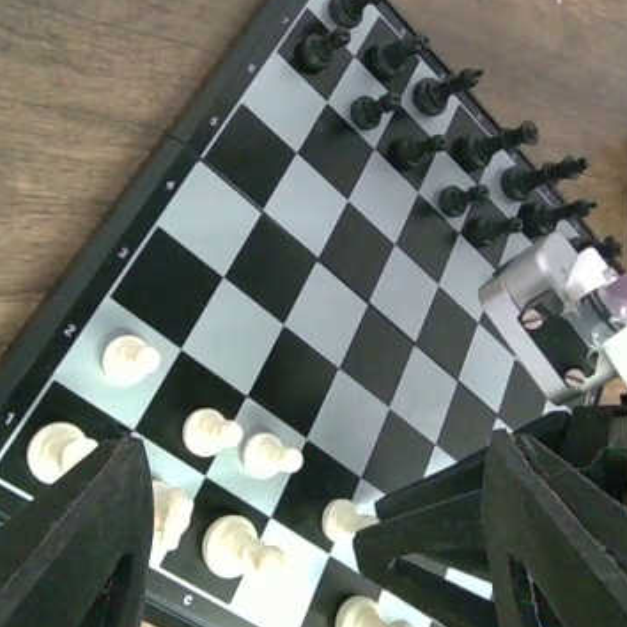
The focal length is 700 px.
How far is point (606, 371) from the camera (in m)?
0.185
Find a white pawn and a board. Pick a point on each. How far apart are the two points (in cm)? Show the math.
White pawn: pixel (208, 433), depth: about 23.5 cm
Board: pixel (298, 277), depth: about 28.0 cm
Difference across the image: about 5.8 cm
Depth difference = 28.0 - 23.5 = 4.5 cm
Total distance = sqrt(difference across the image^2 + depth difference^2) = sqrt(5.8^2 + 4.5^2) = 7.3 cm
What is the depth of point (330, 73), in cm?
31.3
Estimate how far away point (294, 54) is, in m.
0.302
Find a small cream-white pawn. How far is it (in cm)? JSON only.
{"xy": [57, 445], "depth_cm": 20.7}
